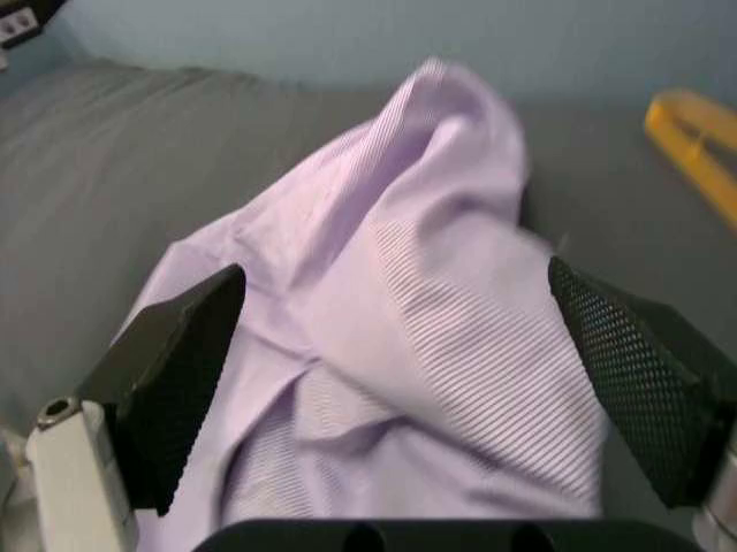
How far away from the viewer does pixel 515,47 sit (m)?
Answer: I'd say 0.511 meters.
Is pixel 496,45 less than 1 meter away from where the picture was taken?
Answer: yes
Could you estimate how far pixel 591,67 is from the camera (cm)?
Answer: Looks like 48.3 centimeters.
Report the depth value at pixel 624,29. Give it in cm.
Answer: It's roughly 44.8 centimeters from the lens.
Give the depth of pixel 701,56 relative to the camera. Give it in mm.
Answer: About 431 millimeters.
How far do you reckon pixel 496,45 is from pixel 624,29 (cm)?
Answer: I get 15.0 centimeters.
